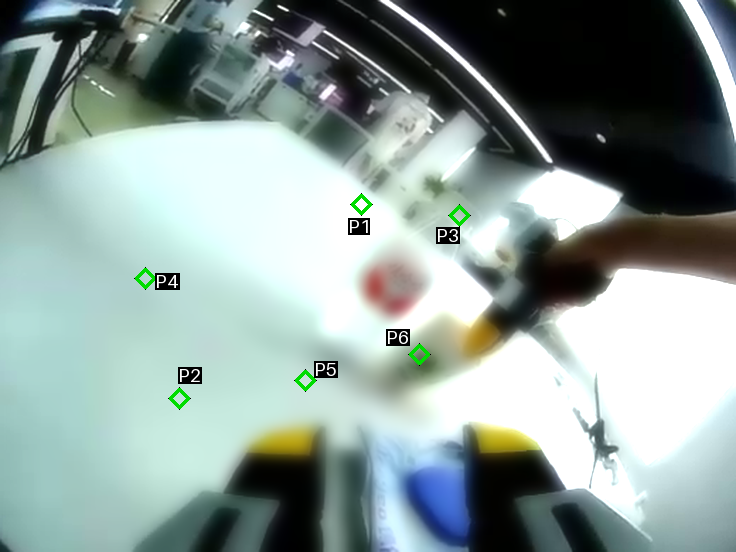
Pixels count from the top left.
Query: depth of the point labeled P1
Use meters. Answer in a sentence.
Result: The distance from the camera to the point labeled P1 is 0.817 metres.
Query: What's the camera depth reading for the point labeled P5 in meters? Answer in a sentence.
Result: In camera coordinates, the point labeled P5 has a depth of 0.218 metres.
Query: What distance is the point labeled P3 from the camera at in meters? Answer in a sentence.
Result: From where the picture was taken, the point labeled P3 is about 0.225 metres away.
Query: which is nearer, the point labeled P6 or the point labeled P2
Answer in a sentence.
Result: Looking at the point labeled P6 and the point labeled P2, what sits nearer the lens is the point labeled P2.
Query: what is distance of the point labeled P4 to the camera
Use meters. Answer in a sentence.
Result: The camera is separated from the point labeled P4 by 0.174 metres.
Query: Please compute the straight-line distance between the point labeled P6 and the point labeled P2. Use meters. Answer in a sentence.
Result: The straight-line distance between the point labeled P6 and the point labeled P2 is 0.219 metres.
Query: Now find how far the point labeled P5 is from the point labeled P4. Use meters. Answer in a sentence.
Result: In the real scene, the point labeled P4 and the point labeled P5 are separated by 0.146 metres, point to point.
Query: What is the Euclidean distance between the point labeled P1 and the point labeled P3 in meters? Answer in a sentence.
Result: The Euclidean distance from the point labeled P1 to the point labeled P3 measures 0.617 metres.
